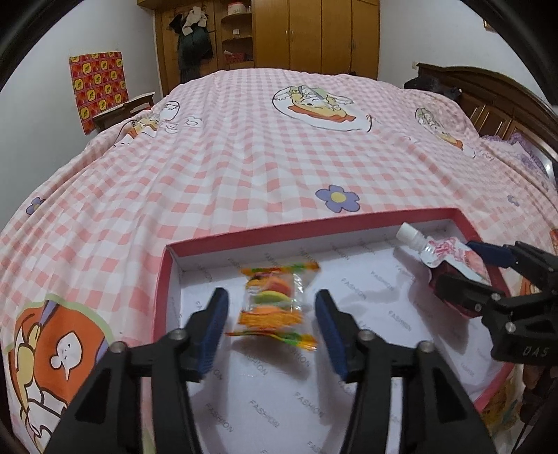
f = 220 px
- Check whether pixel (134, 355) lies at a greater depth than pixel (316, 68).
1. No
2. Yes
- 1.
- Looking at this photo, what's the depth of pixel (331, 341)?
1. 82 millimetres
2. 42 millimetres
3. 158 millimetres
4. 22 millimetres
- 1.
- What is the distance between the camera and pixel (271, 299)?
1. 206 millimetres
2. 106 millimetres
- 2.
- distance from camera to pixel (322, 115)?
1. 469 millimetres
2. 138 millimetres
3. 75 millimetres
4. 255 millimetres
- 1.
- How far back from the lens is pixel (306, 116)?
1. 973 millimetres
2. 457 millimetres
- 2.
